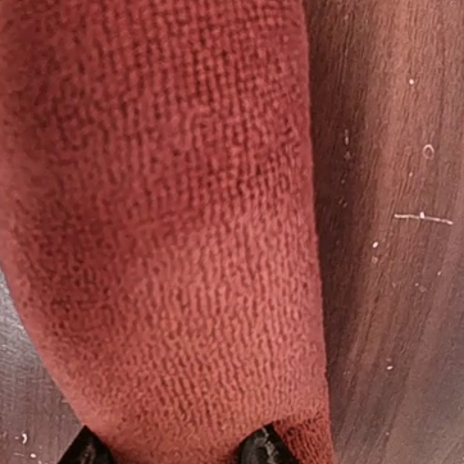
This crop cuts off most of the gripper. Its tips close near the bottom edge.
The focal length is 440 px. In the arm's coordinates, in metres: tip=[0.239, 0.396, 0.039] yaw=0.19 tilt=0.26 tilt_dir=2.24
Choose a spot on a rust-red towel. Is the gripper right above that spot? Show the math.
Rust-red towel: pixel (133, 35)
Going straight down, the gripper lands at: (177, 441)
Offset right in the image ~ -0.003 m
Offset up in the image ~ 0.084 m
Image right, in the arm's axes = (cos(yaw), sin(yaw)) = (cos(0.19), sin(0.19)) = (0.982, 0.189)
Image up, in the arm's axes = (-sin(yaw), cos(yaw)) = (-0.189, 0.982)
Move = offset right * image right + offset up * image up = -0.003 * (0.982, 0.189) + 0.084 * (-0.189, 0.982) = (-0.019, 0.082) m
New position = tip + move = (0.239, 0.396) + (-0.019, 0.082) = (0.220, 0.478) m
Length of the move = sqrt((-0.019)**2 + 0.082**2) = 0.084 m
Lined up (within 0.02 m)? 0.084 >= 0.02, so no
